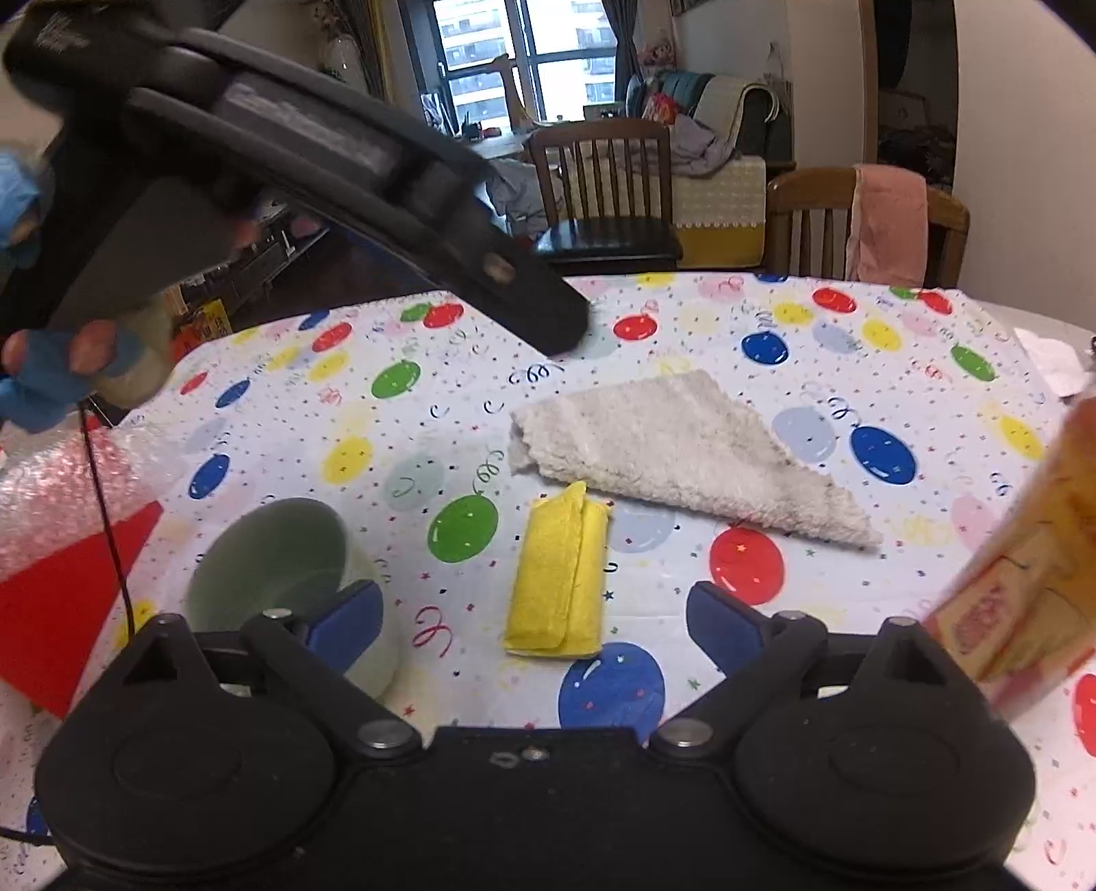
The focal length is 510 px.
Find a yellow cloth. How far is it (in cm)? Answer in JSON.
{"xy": [557, 586], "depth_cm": 22.6}
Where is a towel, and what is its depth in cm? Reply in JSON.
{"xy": [888, 233], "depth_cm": 68.5}
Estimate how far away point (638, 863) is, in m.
0.040
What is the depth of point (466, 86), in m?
3.744
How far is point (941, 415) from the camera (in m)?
0.278
